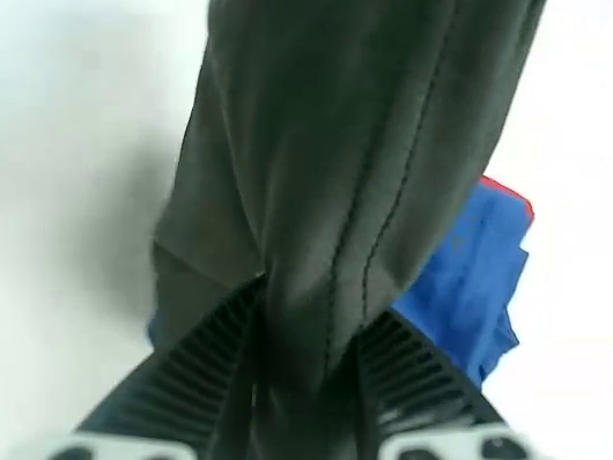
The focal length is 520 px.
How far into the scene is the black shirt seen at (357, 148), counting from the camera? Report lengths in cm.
roughly 9.0 cm
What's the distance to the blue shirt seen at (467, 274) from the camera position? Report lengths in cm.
roughly 24.6 cm
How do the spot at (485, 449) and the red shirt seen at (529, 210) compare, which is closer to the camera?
the spot at (485, 449)
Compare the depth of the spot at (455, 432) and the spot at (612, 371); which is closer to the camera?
the spot at (455, 432)
